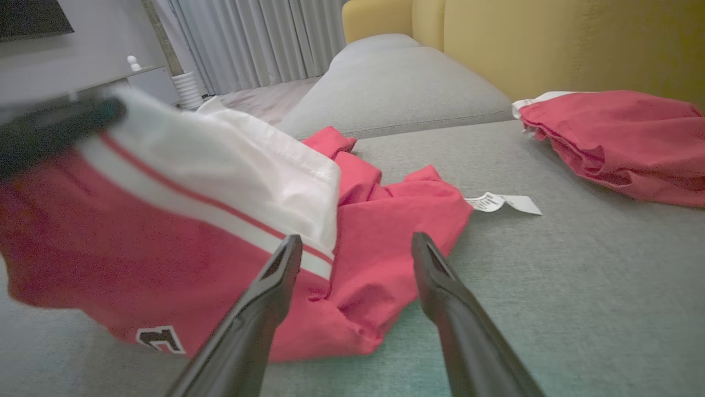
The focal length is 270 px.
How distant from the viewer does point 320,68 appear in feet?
10.90

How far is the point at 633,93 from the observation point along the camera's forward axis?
249mm

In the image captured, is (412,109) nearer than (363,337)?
No

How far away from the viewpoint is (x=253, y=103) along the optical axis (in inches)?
105.00

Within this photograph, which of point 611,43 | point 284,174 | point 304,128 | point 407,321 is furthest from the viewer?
point 304,128

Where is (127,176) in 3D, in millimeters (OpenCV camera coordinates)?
(-86, -17, 101)

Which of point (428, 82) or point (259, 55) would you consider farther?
point (259, 55)

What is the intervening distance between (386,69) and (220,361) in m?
0.93

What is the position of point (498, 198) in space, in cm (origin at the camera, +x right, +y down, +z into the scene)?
(11.3, -1.7, 20.9)

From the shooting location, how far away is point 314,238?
159 millimetres

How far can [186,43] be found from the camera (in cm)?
324.4

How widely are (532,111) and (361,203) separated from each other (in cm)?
21.9

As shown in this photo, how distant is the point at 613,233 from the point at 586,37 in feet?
1.40

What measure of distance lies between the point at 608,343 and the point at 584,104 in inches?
8.96

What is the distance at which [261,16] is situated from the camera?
304.4 cm

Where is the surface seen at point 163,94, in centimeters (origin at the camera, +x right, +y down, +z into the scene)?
(-174.4, -116.1, 244.1)

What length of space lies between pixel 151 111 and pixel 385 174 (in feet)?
0.67

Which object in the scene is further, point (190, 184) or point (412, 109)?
point (412, 109)

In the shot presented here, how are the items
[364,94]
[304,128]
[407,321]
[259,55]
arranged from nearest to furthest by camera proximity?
[407,321] → [304,128] → [364,94] → [259,55]

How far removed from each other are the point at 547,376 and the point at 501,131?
0.30 m

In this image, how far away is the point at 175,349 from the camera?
0.503ft

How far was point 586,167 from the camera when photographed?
0.20m

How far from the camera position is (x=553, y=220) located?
19.0 centimetres
